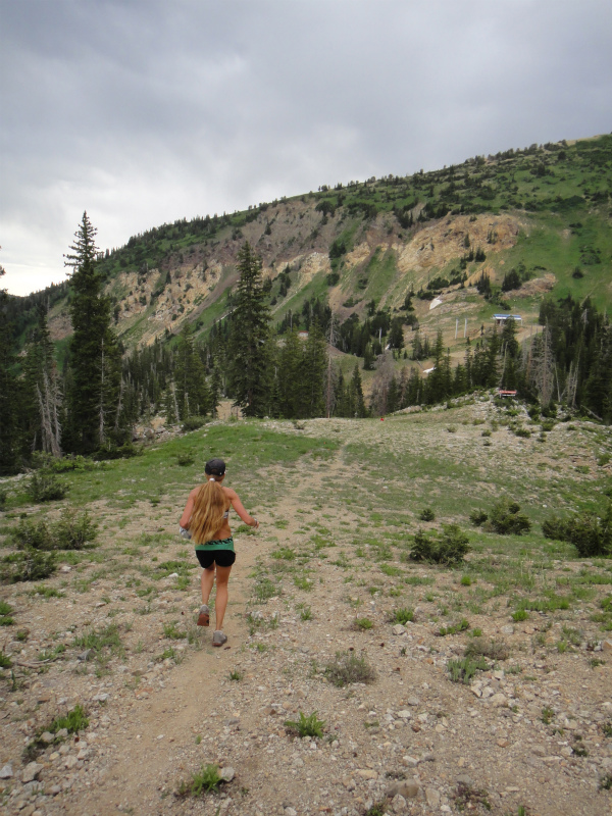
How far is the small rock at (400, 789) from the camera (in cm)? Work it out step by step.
Edge pixels: (385, 788), (419, 788)
Physical size ≈ 32.3 cm
Size in the image = 419 - 385 = 34 px
Focal length ≈ 410 px
Depth = focal length · physical size / size in the image = 410 · 32.3 / 34 = 389.5 cm
